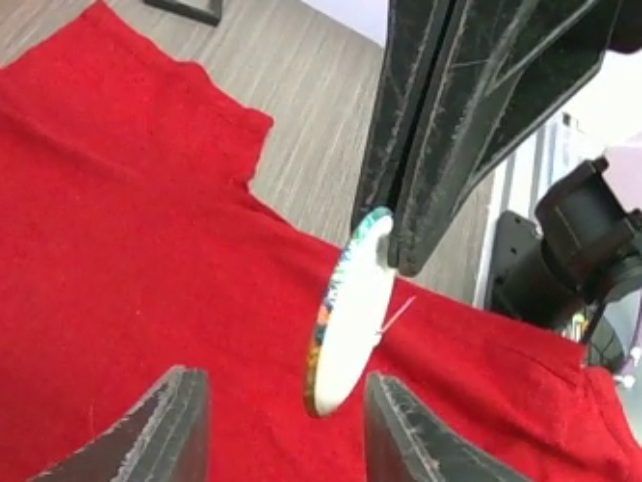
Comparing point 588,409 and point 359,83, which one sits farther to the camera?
point 359,83

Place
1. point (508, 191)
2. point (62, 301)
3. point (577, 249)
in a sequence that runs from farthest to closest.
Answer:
point (508, 191), point (577, 249), point (62, 301)

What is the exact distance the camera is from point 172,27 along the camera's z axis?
0.67m

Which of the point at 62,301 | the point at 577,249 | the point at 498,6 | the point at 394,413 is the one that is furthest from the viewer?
the point at 577,249

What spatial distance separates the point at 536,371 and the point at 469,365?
0.187 ft

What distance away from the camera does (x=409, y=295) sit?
57.3cm

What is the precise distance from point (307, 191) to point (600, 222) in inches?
8.78

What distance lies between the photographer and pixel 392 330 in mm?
543

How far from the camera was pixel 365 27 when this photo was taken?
789 mm

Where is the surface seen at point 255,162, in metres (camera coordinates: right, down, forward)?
(-0.052, -0.061, 0.601)

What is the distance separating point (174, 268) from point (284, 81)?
0.25 metres

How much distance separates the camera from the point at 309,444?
47.1 cm

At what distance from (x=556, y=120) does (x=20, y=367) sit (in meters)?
0.63

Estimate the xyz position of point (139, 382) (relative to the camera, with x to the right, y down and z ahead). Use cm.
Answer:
(-10.9, 8.6, 45.0)

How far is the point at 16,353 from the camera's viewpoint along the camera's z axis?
0.43 meters

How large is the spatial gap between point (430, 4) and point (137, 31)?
54.4cm

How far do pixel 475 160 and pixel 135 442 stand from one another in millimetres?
99

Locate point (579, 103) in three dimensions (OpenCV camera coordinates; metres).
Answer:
(0.284, -0.151, 0.851)

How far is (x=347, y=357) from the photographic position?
0.15m

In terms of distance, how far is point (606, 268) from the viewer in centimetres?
53.5

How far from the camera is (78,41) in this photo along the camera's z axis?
1.980 feet

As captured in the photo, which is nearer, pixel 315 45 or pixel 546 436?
pixel 546 436

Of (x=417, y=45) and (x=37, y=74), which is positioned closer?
(x=417, y=45)
